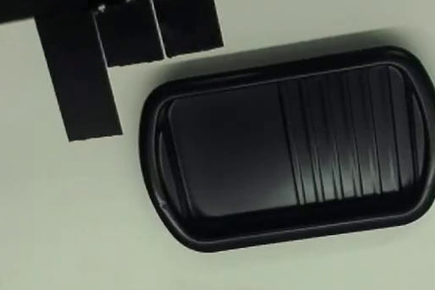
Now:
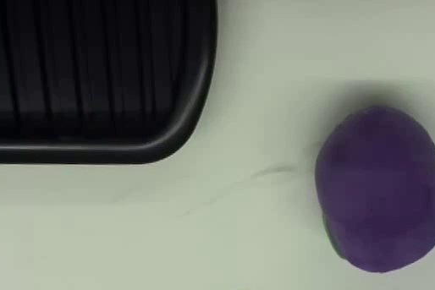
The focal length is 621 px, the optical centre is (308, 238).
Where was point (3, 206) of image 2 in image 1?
[311, 259]
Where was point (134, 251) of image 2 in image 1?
[392, 275]
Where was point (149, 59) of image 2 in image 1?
[398, 160]
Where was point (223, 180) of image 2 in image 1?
out of view
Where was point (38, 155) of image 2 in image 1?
[341, 228]
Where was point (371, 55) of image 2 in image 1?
out of view
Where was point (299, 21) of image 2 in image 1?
out of view
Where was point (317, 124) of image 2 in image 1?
out of view
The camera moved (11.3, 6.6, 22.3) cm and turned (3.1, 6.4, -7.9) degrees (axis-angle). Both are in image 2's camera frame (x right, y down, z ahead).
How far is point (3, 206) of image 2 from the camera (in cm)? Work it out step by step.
Match in image 1: (311, 259)
Lens distortion: small
Corrected for the turn = (311, 259) rotated by (-3.1, -6.4, 7.9) degrees = (236, 288)
Shift in x = 236 - 3 = 233 px
Pixels from centre = 236 - 308 = -72 px
Depth = (focal length * move right - pixels from centre * move ahead) / shift = (621 * 11.3 - (-72) * 22.3) / 233 = (7017.3 - (-1605.6)) / 233 = 8622.9 / 233 = 37.0 cm
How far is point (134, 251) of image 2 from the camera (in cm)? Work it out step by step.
Match in image 1: (392, 275)
Lens distortion: small
Corrected for the turn = (392, 275) rotated by (-3.1, -6.4, 7.9) degrees = (314, 315)
Shift in x = 314 - 134 = 180 px
Pixels from centre = 314 - 308 = 6 px
Depth = (focal length * move right - pixels from centre * move ahead) / shift = (621 * 11.3 - 6 * 22.3) / 180 = (7017.3 - 133.8) / 180 = 6883.5 / 180 = 38.2 cm
